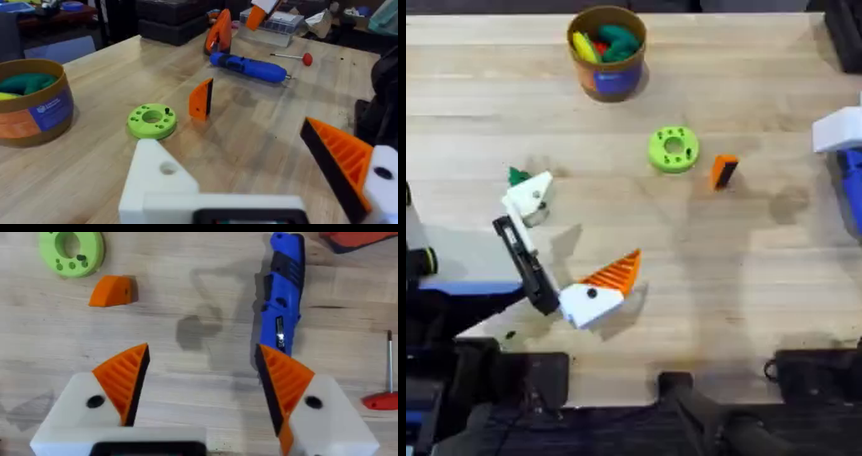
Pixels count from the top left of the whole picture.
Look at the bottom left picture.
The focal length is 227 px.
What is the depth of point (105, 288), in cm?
28.1
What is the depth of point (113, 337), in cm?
36.8
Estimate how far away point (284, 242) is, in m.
0.293
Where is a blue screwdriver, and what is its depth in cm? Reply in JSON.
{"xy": [283, 288], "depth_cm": 30.2}
